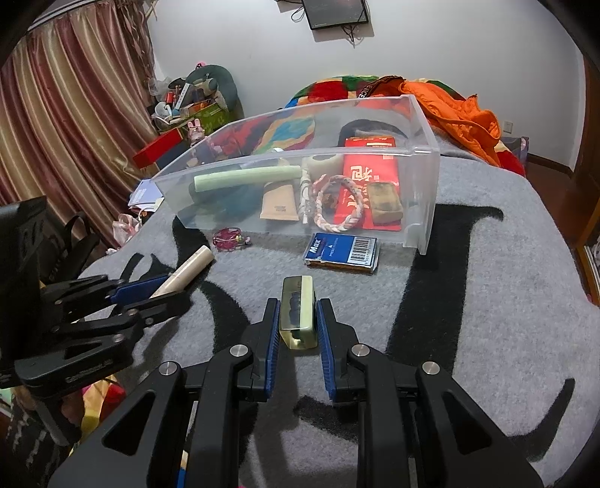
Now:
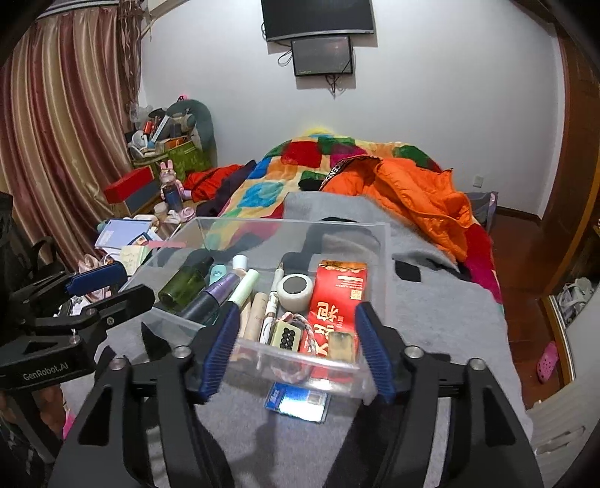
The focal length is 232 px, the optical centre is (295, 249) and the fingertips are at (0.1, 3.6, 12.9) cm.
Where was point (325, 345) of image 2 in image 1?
[365, 200]
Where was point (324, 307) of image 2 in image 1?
[357, 170]
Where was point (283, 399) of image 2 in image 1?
[325, 247]
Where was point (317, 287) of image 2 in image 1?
[348, 154]
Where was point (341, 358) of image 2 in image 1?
[384, 202]
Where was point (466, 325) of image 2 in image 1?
[509, 191]
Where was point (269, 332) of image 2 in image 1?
[306, 193]
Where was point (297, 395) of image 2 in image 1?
[342, 243]
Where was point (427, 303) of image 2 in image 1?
[465, 169]
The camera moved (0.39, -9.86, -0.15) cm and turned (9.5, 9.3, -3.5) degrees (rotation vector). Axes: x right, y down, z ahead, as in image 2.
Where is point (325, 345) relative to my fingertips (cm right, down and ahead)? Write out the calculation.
Match in image 1: (365, 200)
Lens distortion: too large to triangulate
Depth ≈ 20.3 cm
Right of the camera ≈ 2.8 cm
Down from the camera ≈ 9.0 cm
From the fingertips = (right, down, depth) - fingertips = (2.8, 9.0, 20.3) - (0.1, 3.6, 12.9) = (2.7, 5.4, 7.4) cm
Would closing now pinch that exact spot? no
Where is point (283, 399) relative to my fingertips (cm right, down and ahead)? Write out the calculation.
Match in image 1: (325, 247)
Lens distortion: too large to triangulate
Depth ≈ 16.4 cm
Right of the camera ≈ -1.0 cm
Down from the camera ≈ 12.5 cm
From the fingertips = (right, down, depth) - fingertips = (-1.0, 12.5, 16.4) - (0.1, 3.6, 12.9) = (-1.1, 8.9, 3.5) cm
Would closing now pinch that exact spot? no
